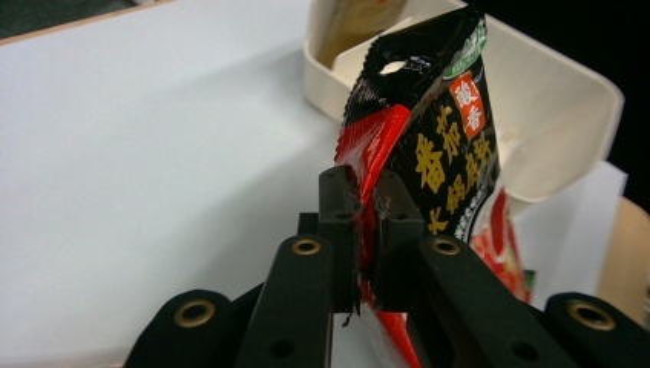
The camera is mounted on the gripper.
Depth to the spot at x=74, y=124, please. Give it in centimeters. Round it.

I'd estimate 25 centimeters.

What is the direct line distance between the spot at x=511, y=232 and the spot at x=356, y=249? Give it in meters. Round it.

Estimated: 0.16 meters.

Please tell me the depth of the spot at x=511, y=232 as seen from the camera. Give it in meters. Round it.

That's 0.20 meters.

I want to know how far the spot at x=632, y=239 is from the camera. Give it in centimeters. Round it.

32 centimeters, roughly.

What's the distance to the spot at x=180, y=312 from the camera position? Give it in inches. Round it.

It's 2 inches away.

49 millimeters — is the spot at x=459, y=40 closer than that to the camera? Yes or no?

No.

